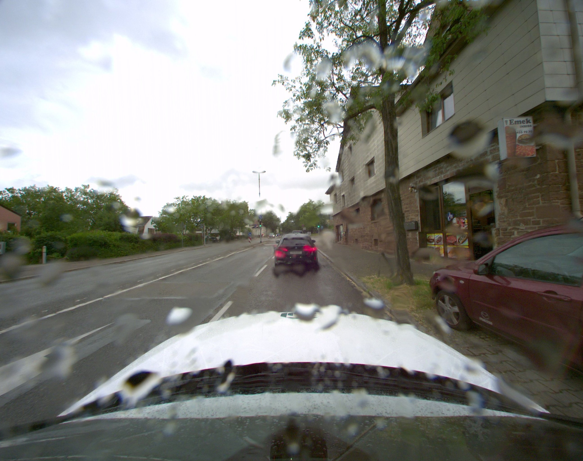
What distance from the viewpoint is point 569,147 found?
4572mm

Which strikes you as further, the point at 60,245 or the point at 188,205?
the point at 188,205

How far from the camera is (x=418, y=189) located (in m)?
9.12

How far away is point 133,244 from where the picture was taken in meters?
19.6

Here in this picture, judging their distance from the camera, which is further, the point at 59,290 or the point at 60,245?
the point at 60,245

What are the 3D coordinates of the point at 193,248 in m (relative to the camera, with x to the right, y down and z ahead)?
(-12.20, 2.27, 26.04)

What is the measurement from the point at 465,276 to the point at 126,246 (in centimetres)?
2321

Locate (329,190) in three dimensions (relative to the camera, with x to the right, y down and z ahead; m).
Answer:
(3.92, -4.47, 25.51)

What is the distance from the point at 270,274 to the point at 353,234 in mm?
11333

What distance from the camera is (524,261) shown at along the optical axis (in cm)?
224

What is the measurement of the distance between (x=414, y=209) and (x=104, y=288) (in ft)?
38.0

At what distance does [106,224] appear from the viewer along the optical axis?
121 feet

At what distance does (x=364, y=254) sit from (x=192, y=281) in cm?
920

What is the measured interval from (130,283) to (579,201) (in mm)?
11737

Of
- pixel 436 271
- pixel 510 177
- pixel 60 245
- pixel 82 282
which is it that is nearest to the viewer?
pixel 436 271

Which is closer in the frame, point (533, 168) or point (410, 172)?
point (533, 168)

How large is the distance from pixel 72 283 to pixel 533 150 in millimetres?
13741

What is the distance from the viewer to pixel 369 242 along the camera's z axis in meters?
14.8

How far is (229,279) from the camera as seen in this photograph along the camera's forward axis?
7.27m

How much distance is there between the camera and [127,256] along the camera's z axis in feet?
58.8

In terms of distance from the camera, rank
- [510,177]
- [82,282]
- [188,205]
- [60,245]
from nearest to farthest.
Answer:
[510,177]
[82,282]
[60,245]
[188,205]

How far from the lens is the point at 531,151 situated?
4.77 meters

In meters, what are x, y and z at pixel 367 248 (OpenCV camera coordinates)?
(4.96, 1.32, 15.02)
